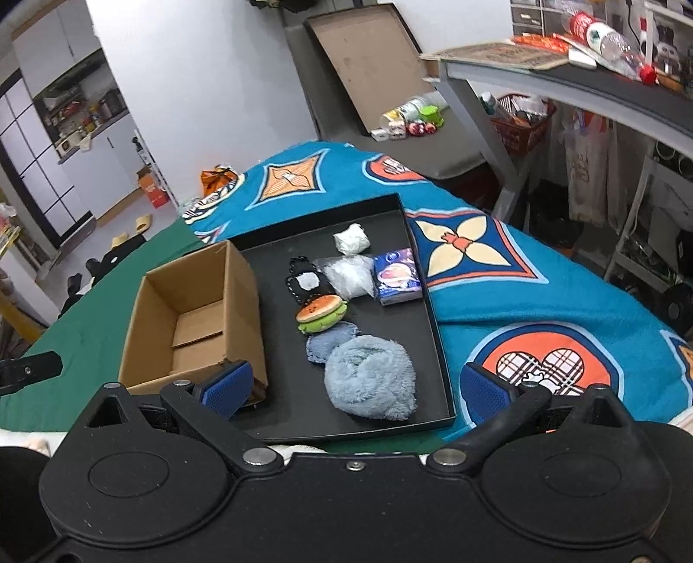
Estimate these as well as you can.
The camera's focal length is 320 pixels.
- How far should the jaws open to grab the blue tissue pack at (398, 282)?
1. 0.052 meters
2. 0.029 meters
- 1. 0.052 meters
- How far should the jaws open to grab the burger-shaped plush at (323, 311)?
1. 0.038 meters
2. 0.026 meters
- 1. 0.038 meters
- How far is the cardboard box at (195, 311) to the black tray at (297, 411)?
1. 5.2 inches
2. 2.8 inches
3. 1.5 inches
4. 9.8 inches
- 4. 9.8 inches
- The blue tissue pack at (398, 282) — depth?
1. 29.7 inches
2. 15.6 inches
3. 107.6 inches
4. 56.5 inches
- 2. 15.6 inches
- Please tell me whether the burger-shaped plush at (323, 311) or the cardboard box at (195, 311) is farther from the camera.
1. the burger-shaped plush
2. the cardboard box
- 2. the cardboard box
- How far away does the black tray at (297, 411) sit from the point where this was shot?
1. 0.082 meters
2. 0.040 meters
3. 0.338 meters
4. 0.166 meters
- 3. 0.338 meters
